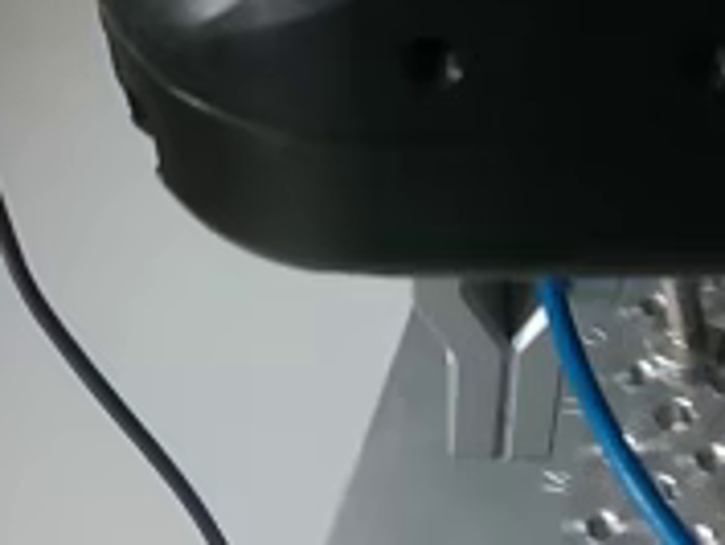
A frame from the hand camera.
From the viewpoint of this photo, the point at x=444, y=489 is 28 cm away.
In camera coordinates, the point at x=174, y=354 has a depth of 118 cm.
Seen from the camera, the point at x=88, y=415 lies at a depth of 125 cm.
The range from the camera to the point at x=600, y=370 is 29 cm.
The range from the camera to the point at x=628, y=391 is 28 cm.
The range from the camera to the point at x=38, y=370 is 132 cm.
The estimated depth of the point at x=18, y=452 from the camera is 125 cm.
